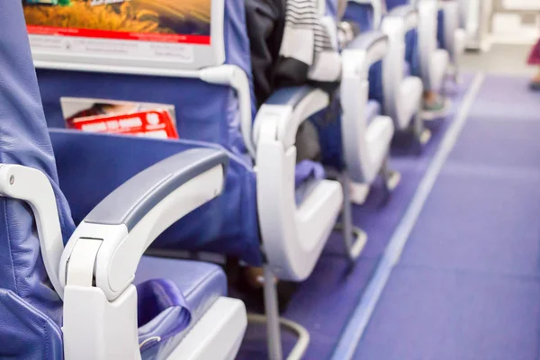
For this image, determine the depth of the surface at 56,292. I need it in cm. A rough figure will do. about 161 centimetres
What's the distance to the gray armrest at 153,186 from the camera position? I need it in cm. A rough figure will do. about 168 centimetres
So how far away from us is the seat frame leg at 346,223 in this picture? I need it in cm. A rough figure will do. about 292 centimetres
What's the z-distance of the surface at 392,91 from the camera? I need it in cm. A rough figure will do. about 318 centimetres
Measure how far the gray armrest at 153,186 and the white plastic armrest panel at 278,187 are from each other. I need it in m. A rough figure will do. about 0.47 metres
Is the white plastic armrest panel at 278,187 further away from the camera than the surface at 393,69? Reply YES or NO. NO
